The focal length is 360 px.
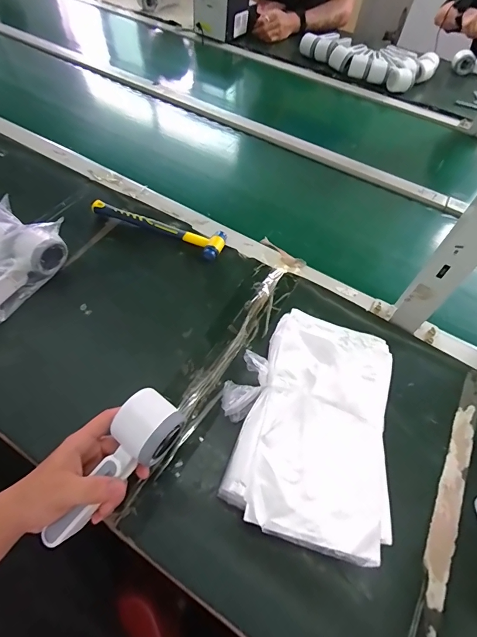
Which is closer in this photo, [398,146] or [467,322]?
[467,322]

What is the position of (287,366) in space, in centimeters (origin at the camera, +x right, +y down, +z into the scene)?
(6.0, 5.6, 44.9)

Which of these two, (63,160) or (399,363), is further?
(63,160)

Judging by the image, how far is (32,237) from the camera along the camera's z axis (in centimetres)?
51.5

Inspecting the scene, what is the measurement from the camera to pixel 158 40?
5.217ft

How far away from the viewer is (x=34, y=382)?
0.55 meters

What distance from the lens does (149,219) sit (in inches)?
24.36

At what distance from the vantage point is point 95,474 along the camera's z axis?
36.3 cm

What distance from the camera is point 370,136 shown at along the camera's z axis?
1.73 metres

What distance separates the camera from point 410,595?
403 millimetres

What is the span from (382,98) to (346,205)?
0.34 metres

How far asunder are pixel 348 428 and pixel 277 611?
185mm

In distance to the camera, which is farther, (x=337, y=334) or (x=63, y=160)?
(x=63, y=160)

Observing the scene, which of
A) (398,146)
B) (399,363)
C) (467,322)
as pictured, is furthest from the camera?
(398,146)

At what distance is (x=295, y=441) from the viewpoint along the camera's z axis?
1.336ft

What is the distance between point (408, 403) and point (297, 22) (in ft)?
4.01

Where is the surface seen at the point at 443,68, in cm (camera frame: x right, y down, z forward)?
(63.9, -77.8, 103.5)

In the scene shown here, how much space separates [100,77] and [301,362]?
3.193ft

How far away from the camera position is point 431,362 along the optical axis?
529mm

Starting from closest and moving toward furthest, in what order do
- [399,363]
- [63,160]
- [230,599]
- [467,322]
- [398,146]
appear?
[230,599] → [399,363] → [467,322] → [63,160] → [398,146]

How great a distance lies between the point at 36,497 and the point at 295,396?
27.2 cm

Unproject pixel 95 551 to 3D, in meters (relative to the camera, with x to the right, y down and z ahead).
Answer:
(-0.193, 0.309, 0.529)

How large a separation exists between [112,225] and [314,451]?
19.17 inches
